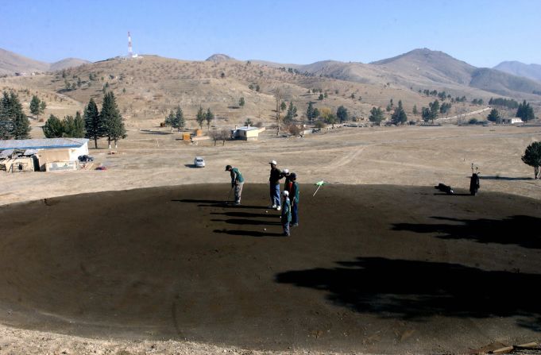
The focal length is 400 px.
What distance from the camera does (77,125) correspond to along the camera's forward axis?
174 feet

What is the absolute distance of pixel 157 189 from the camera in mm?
26234

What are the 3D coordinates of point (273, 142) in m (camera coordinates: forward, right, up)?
(59.22, 0.47, 5.16)

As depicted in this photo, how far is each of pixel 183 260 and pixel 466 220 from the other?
43.1 ft

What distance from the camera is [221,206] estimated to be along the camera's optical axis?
21.5m

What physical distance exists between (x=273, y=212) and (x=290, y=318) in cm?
1000

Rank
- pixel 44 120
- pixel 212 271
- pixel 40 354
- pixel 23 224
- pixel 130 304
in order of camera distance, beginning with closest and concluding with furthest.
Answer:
pixel 40 354 < pixel 130 304 < pixel 212 271 < pixel 23 224 < pixel 44 120

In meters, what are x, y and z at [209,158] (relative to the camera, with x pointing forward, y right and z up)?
(41.38, -6.30, 1.97)

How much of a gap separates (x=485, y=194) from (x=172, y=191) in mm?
19199

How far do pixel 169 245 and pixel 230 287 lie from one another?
4.56 m

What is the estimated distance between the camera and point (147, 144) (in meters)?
57.0

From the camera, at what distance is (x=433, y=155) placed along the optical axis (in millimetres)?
44312

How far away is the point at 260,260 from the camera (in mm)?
14188

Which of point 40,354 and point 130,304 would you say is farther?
point 130,304

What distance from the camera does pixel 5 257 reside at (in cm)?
1477

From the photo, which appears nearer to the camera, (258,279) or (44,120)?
(258,279)

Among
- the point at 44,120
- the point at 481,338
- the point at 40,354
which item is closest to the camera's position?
the point at 40,354

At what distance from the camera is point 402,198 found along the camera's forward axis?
75.8 ft

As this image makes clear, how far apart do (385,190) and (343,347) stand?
1750cm

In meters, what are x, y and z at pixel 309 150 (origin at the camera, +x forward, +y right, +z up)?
(48.66, 4.72, 3.27)

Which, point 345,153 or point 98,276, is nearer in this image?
point 98,276

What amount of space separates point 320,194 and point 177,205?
28.0 ft

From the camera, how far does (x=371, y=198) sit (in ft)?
75.7
